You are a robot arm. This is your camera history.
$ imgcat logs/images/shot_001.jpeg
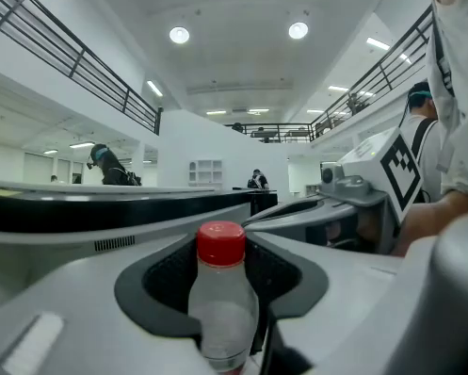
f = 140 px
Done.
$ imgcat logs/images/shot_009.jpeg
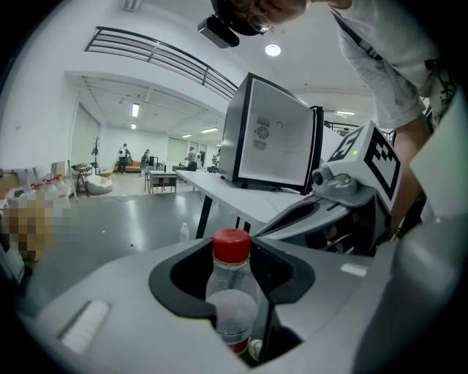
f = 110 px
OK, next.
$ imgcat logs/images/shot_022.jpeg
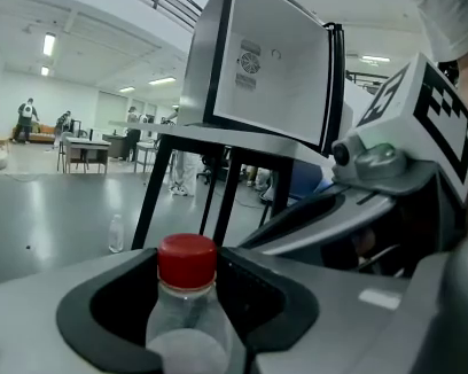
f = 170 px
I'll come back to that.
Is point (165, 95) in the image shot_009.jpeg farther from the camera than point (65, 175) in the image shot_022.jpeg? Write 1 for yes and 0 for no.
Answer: 1
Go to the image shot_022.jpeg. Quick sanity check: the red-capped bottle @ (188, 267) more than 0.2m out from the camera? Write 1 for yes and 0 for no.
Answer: 0
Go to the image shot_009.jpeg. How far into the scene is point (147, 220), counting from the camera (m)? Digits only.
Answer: 1.24
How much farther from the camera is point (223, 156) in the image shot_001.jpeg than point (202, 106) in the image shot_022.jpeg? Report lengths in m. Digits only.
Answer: 3.62
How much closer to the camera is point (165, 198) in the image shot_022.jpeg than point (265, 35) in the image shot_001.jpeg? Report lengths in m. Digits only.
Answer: 0.98
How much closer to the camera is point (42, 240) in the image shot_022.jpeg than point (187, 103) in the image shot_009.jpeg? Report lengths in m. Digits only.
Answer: 2.15
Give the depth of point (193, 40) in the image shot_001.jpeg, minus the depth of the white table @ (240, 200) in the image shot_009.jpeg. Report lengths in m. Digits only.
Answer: 2.71
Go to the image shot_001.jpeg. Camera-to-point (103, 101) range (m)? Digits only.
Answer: 1.75
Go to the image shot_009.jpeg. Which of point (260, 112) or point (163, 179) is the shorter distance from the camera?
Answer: point (260, 112)
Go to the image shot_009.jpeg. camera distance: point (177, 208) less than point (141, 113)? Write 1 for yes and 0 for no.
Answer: 1
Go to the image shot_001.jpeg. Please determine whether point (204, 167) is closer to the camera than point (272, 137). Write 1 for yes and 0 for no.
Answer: 1
